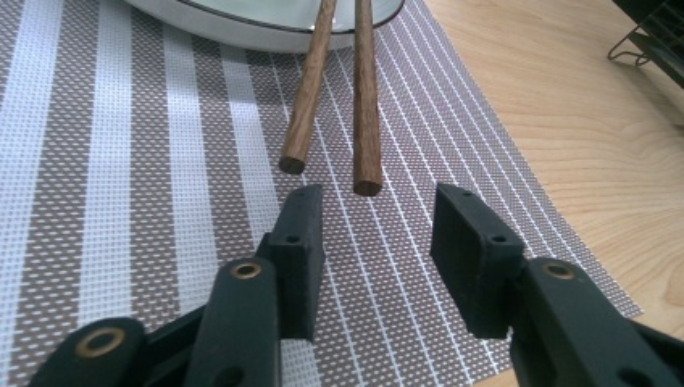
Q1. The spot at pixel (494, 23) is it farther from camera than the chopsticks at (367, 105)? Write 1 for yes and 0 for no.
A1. 1

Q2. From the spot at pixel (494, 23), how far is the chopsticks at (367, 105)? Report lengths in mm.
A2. approx. 275 millimetres

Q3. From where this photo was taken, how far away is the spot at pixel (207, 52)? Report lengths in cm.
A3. approx. 15.2 centimetres

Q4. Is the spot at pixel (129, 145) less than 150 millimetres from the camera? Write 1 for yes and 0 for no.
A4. 1

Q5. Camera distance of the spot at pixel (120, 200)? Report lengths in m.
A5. approx. 0.104 metres

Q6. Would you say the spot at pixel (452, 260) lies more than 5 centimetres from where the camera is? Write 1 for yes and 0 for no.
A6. 1

